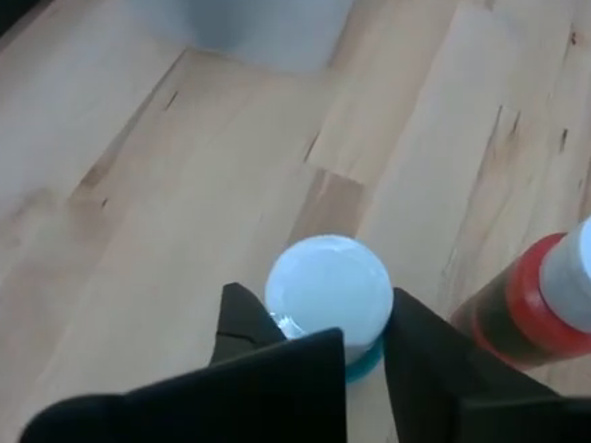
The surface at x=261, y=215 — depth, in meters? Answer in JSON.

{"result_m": 0.207}

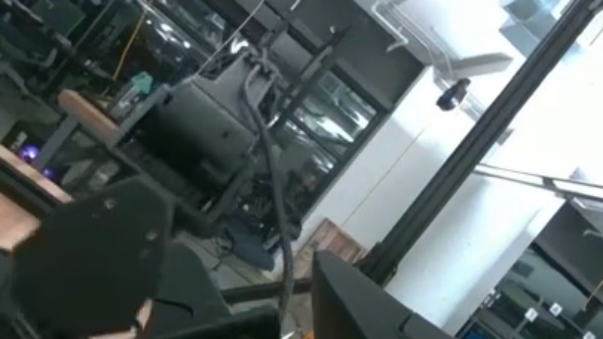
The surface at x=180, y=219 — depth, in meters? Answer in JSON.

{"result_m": 0.273}

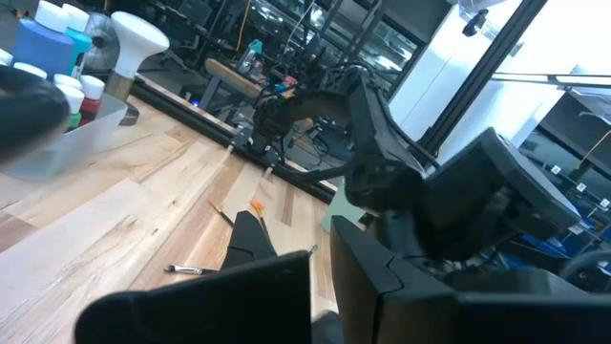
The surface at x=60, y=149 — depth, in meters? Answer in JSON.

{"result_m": 0.345}

